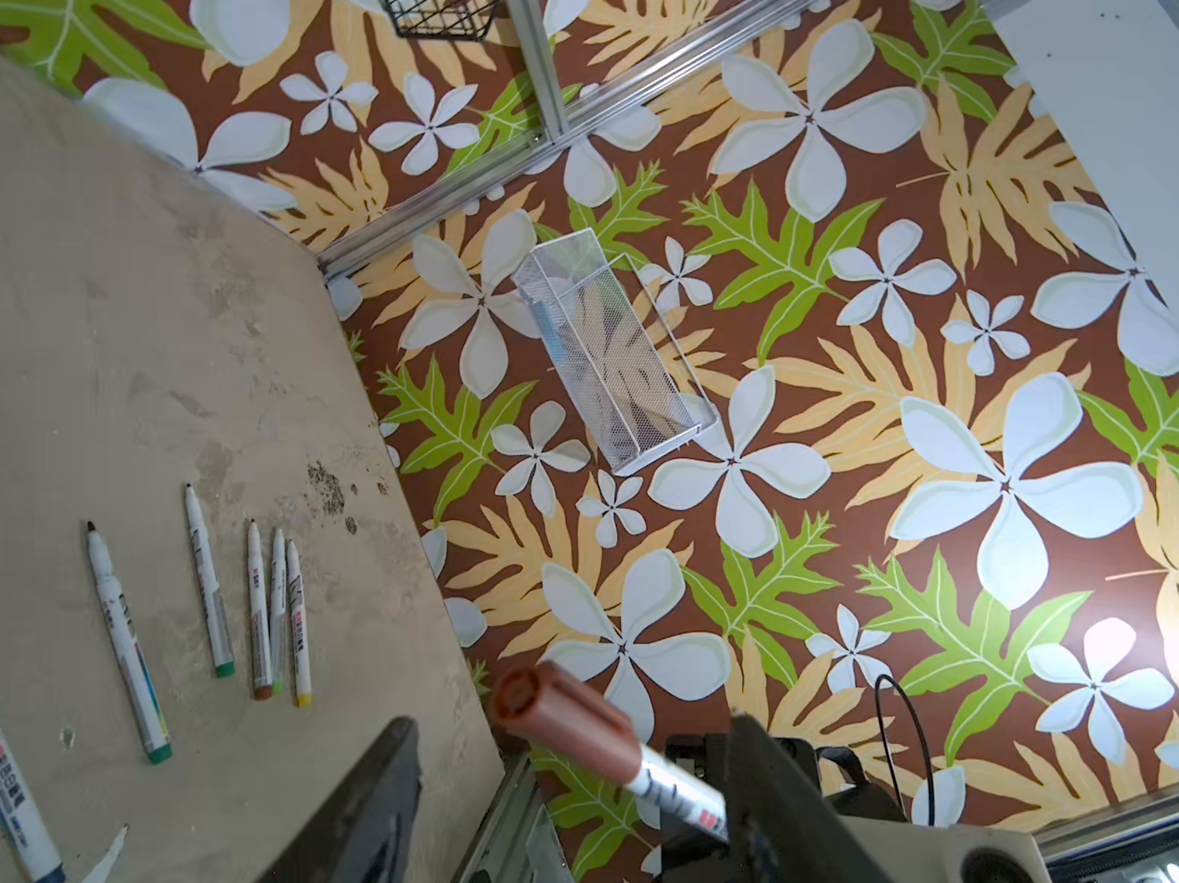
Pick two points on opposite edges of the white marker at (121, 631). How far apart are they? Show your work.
Actual size ≈ 13.5 cm
Opposite edges: (87, 522), (163, 761)
Size in pixels = √((163 − 87)² + (761 − 522)²) = 251 px
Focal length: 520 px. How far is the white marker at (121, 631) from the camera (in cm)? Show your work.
Depth = focal length × actual size / size in pixels = 520 × 13.5 / 251 = 28.0 cm
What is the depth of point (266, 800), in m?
0.341
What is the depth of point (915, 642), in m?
0.626
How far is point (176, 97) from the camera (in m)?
0.496
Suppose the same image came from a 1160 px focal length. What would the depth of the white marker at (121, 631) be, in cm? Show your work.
Depth = focal length × actual size / size in pixels = 1160 × 13.5 / 251 = 62.4 cm
